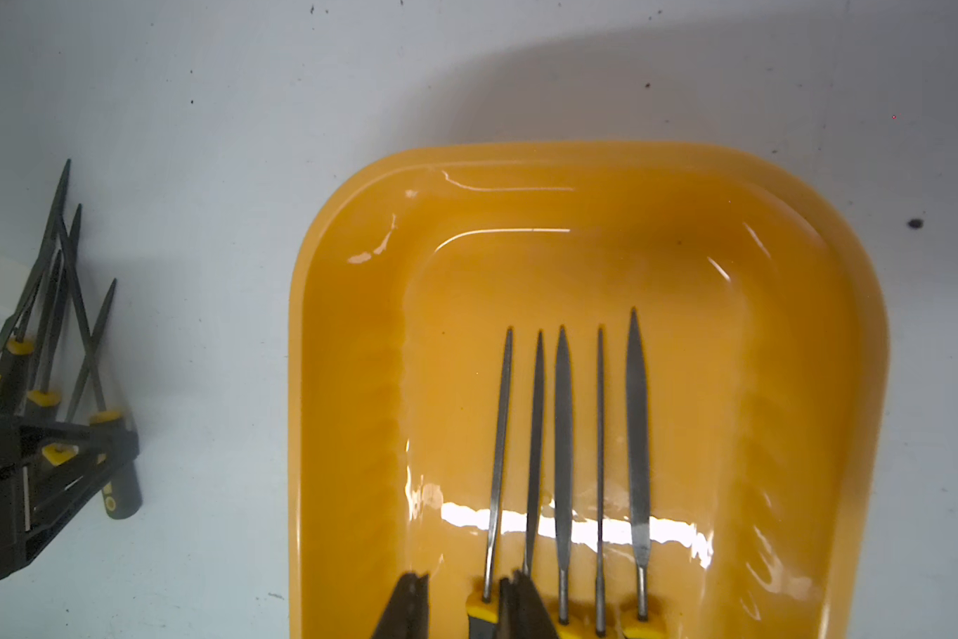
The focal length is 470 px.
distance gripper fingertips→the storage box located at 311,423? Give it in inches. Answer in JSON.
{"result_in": 3.7}
